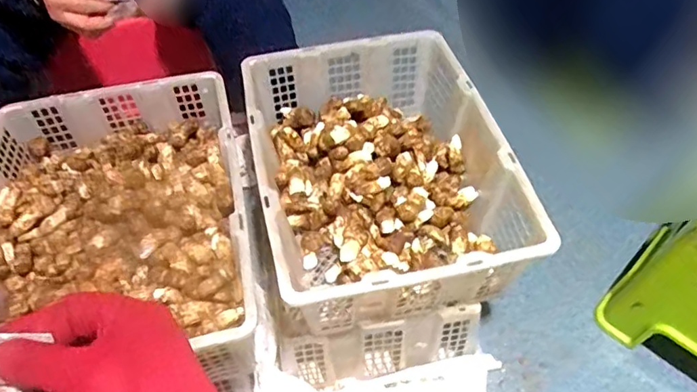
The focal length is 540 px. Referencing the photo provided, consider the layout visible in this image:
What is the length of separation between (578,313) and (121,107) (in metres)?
0.863

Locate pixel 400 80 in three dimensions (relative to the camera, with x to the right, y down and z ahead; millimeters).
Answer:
(96, -213, 992)

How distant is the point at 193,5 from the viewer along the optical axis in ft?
3.784

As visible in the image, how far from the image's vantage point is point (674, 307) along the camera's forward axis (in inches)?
33.23

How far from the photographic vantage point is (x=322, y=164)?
0.876 m

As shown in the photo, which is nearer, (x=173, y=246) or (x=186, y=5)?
(x=173, y=246)

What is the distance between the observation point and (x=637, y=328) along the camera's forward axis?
881 millimetres

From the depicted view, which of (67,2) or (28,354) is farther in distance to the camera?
(67,2)

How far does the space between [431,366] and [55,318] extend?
68.2cm

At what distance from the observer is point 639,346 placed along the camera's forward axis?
2.967ft

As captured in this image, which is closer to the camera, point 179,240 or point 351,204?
point 179,240

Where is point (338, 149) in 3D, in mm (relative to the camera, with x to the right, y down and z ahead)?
(-16, -73, 852)

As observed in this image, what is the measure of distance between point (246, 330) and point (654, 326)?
2.177 feet

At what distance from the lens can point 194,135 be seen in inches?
36.16

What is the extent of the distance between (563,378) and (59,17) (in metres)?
0.960

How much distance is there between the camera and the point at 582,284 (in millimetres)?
986

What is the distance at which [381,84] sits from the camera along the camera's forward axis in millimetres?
993

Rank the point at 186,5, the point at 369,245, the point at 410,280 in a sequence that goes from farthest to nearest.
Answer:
the point at 186,5 → the point at 369,245 → the point at 410,280

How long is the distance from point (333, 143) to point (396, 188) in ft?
0.404

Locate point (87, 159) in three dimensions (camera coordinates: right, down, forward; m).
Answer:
(-0.438, -0.061, 0.901)

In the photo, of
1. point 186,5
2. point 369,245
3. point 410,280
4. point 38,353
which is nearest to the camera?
point 38,353

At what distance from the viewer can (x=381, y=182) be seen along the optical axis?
850 millimetres

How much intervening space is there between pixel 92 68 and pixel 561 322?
3.640 feet
